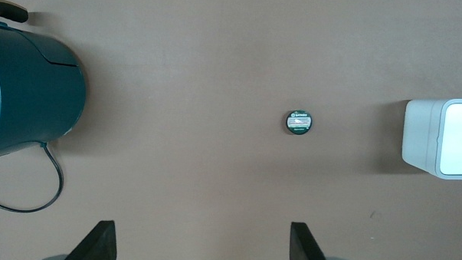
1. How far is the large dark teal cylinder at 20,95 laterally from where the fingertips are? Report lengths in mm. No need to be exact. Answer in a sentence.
I'd say 285 millimeters to the left.
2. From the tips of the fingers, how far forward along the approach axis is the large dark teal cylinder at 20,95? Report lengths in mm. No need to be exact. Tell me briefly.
275 millimeters.
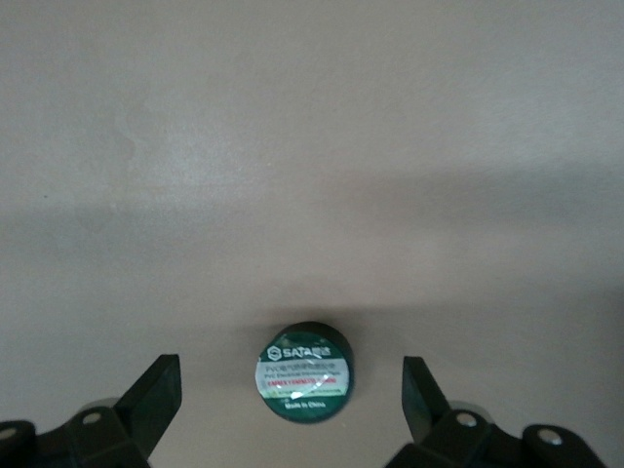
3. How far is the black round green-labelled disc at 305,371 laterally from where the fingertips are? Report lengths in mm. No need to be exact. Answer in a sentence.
I'd say 5 millimeters to the right.
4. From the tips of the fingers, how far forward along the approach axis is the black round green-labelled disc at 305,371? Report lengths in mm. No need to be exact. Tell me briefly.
33 millimeters.
